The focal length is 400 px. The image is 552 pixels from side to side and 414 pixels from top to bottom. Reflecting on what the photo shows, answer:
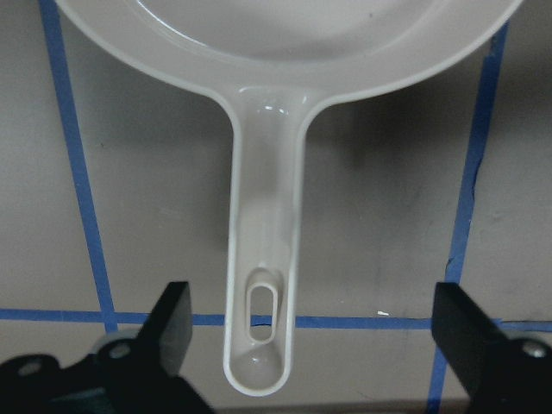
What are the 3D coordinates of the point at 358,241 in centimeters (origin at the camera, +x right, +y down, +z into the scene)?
(5.0, 2.3, 25.4)

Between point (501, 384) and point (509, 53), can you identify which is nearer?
point (501, 384)

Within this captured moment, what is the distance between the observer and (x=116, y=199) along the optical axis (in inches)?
9.96

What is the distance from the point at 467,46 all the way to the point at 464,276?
0.144 m

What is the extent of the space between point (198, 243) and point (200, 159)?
5.6cm

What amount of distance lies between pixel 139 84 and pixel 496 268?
0.815 feet

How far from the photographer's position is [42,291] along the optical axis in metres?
0.277

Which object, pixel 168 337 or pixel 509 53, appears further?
pixel 509 53

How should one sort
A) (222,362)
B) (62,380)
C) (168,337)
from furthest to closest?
(222,362)
(168,337)
(62,380)

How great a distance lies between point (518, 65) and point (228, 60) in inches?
6.25

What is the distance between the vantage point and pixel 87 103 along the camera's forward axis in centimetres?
23.5

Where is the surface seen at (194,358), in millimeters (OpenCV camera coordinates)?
(-62, 110, 289)

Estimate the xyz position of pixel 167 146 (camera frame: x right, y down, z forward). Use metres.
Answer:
(-0.068, -0.036, 0.241)

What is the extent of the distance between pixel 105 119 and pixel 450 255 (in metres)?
0.229

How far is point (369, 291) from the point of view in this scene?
10.44 inches

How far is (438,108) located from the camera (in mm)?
227

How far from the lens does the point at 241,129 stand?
0.670 ft

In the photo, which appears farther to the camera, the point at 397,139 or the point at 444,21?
the point at 397,139

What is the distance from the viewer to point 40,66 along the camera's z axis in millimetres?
229

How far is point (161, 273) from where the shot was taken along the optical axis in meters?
0.268

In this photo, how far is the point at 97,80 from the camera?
0.231 meters

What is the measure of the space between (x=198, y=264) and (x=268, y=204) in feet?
0.247

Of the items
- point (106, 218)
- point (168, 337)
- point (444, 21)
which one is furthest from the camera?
point (106, 218)
